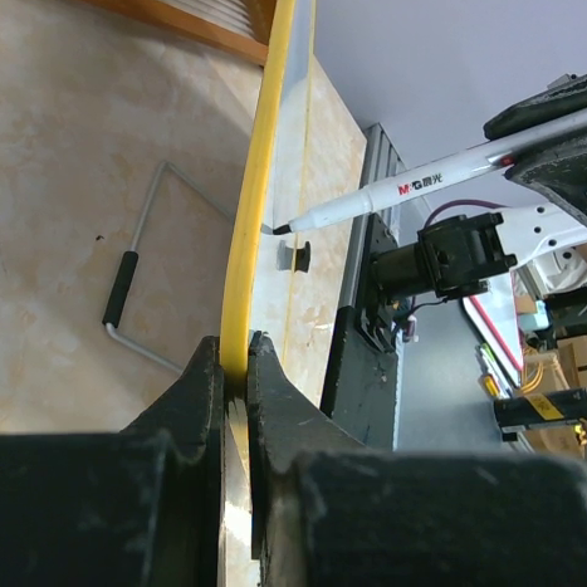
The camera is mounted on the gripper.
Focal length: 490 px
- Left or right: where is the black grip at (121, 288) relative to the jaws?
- left
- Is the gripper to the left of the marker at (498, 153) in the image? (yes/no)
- yes
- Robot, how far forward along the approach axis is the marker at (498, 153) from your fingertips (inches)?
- 2.3 inches
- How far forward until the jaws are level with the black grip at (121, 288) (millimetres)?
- 118 millimetres
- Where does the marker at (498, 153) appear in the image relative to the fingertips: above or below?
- above
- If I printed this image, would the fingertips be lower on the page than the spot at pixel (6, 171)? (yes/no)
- yes
